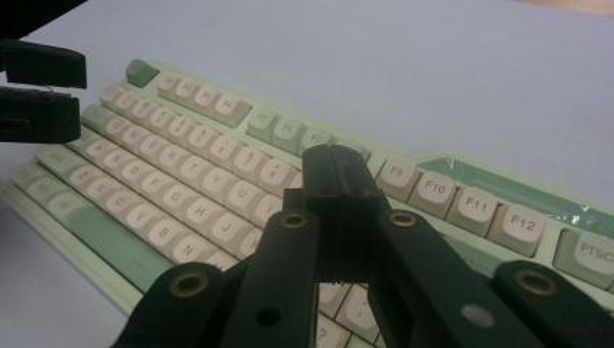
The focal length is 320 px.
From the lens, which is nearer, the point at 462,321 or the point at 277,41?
the point at 462,321

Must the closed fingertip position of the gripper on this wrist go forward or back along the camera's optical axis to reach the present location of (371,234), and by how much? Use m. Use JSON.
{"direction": "back", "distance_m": 0.036}

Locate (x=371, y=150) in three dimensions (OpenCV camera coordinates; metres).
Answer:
(0.036, -0.013, 0.174)

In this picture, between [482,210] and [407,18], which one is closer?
[482,210]

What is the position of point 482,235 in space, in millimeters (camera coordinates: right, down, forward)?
(78, 28, 139)

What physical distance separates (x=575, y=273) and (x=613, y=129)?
0.13 metres

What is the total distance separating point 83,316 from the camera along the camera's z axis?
6.82 inches

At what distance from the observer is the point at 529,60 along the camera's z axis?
0.802 ft

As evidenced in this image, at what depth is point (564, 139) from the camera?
200mm

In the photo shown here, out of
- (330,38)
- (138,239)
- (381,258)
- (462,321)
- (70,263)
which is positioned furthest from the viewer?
(330,38)

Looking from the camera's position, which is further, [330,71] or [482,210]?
[330,71]

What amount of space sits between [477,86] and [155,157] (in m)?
0.23

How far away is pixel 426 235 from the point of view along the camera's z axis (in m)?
0.07

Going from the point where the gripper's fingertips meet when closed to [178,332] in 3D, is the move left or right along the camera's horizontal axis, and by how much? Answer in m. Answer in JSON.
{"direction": "left", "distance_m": 0.028}

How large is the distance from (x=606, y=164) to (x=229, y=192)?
0.726ft

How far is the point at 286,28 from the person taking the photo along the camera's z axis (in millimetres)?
314

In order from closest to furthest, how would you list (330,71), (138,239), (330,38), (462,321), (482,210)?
1. (462,321)
2. (482,210)
3. (138,239)
4. (330,71)
5. (330,38)

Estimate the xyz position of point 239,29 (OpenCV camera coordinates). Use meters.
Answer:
(-0.069, -0.148, 0.323)

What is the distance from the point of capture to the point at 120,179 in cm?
19.0

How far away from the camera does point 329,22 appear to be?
12.19 inches

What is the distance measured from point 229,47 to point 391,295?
29.7 centimetres

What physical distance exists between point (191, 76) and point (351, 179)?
7.32 inches

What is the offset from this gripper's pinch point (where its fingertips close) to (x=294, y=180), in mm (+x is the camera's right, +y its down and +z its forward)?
(-15, -3, 52)

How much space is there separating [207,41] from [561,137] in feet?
1.01

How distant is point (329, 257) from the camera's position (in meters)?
0.08

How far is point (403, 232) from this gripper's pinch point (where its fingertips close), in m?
0.05

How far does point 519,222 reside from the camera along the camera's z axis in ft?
0.44
